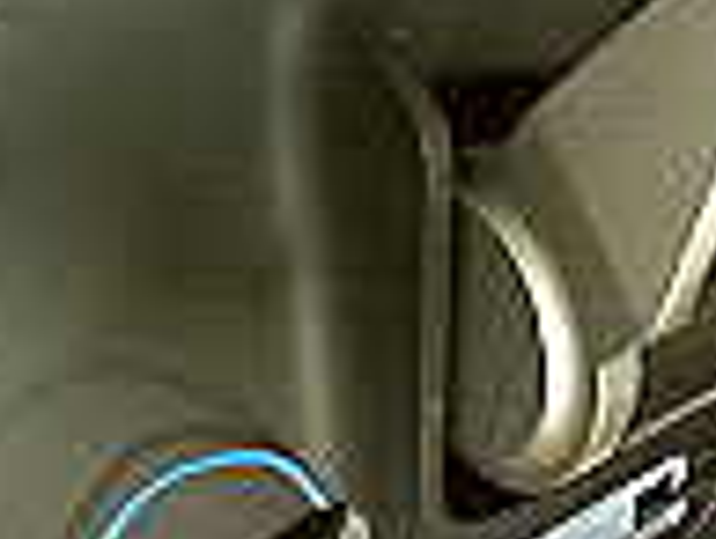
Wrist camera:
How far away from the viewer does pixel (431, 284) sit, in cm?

21.3 cm.

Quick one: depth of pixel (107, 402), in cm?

21.3 cm.

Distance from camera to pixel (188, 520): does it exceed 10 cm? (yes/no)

Yes.

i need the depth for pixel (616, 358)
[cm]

18.5 cm.

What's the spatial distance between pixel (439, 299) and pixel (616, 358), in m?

0.060 m.

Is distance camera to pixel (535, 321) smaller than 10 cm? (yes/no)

No.

